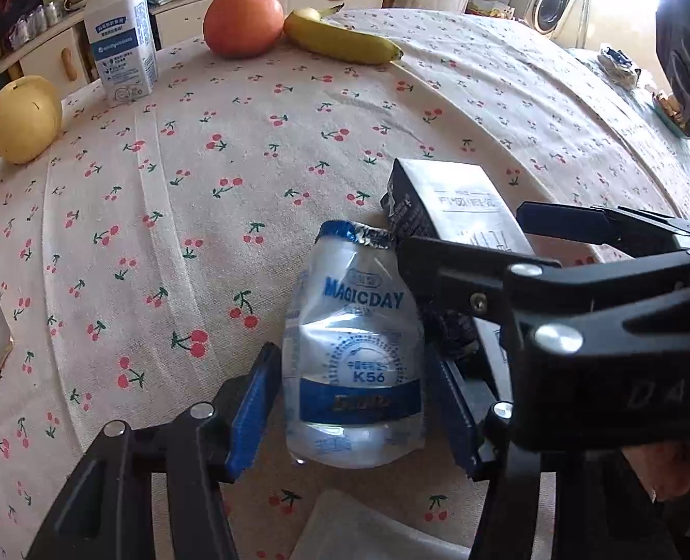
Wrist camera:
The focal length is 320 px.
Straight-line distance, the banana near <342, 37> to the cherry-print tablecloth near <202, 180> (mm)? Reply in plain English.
That's roughly 182 millimetres.

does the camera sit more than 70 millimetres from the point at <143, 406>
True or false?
true

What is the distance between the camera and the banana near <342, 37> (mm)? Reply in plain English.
It's roughly 217 millimetres from the lens.

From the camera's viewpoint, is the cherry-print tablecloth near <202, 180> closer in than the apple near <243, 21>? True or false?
true

